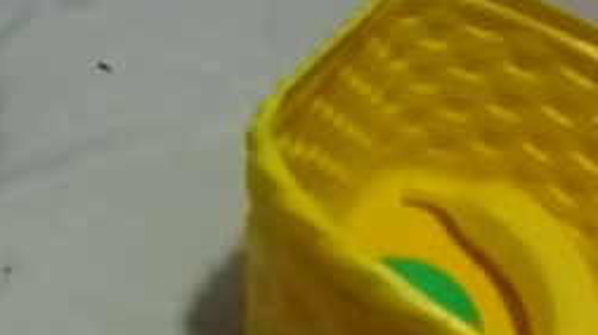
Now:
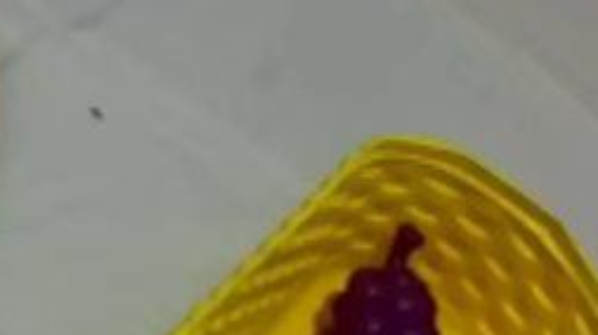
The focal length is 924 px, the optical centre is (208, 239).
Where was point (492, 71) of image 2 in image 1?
hidden
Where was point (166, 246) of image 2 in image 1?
[195, 180]
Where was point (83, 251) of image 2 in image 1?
[105, 191]
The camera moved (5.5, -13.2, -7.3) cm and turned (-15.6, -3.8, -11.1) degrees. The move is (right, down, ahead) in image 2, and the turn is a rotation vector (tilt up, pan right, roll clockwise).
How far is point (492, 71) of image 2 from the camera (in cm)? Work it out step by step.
Same point in image 1: hidden, so can't triangulate
Depth ≈ 55.3 cm
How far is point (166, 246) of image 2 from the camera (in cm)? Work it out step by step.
Same point in image 1: (195, 180)
Lens distortion: small
Without the rotation = (195, 180) rotated by (15.6, 3.8, 11.1) degrees = (295, -78)
Shift in y = -78 − 246 = -324 px
Pixels from centre = -78 − 239 = -317 px
Depth = (focal length × move down − pixels from centre × move ahead) / shift = (924 × (-13.2) − (-317) × (-7.3)) / (-324) = (-12196.8 − 2314.1) / (-324) = -14510.9 / (-324) = 44.8 cm
